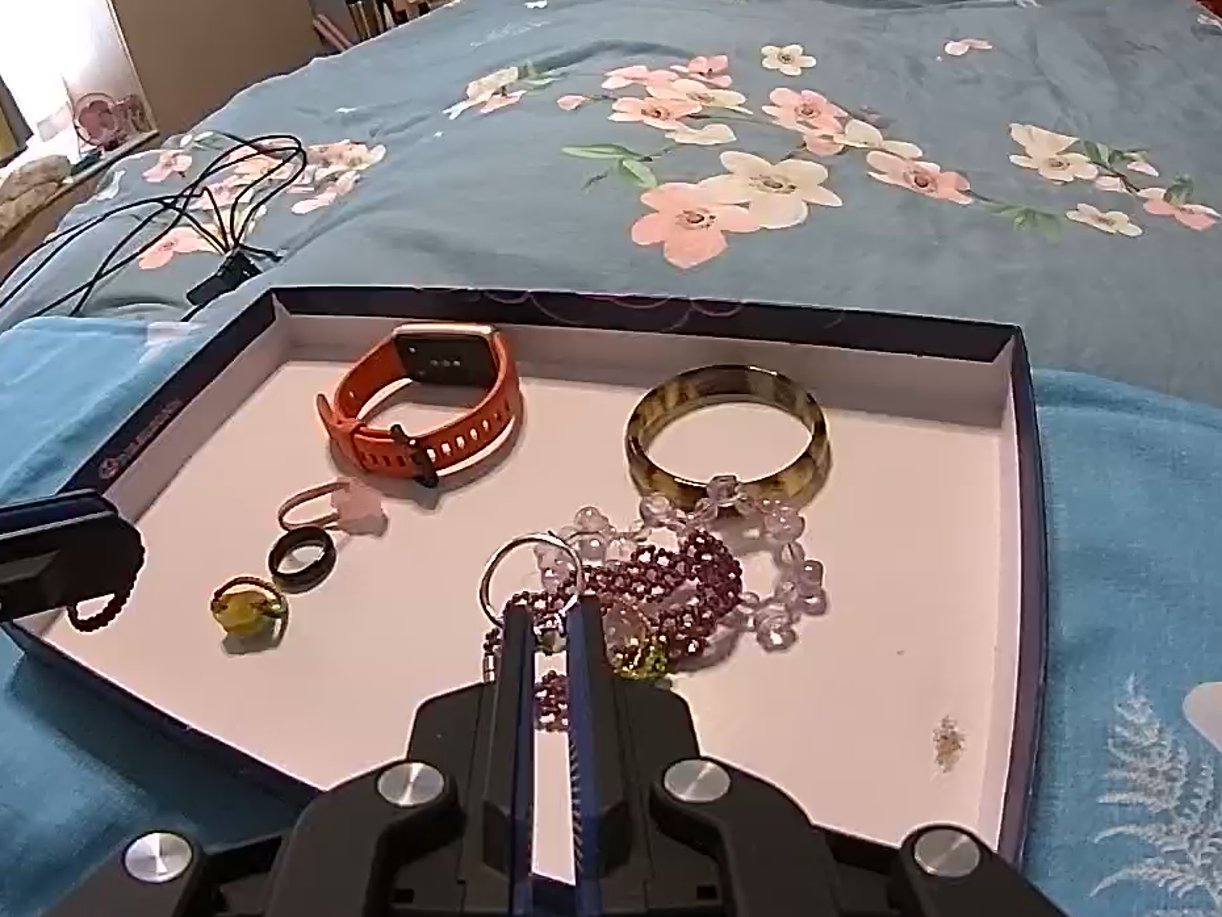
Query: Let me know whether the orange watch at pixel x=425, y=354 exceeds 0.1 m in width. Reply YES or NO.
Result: NO.
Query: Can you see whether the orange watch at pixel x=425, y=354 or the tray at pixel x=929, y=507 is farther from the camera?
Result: The orange watch.
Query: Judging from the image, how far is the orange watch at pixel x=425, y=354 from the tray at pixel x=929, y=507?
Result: 18.0 cm.
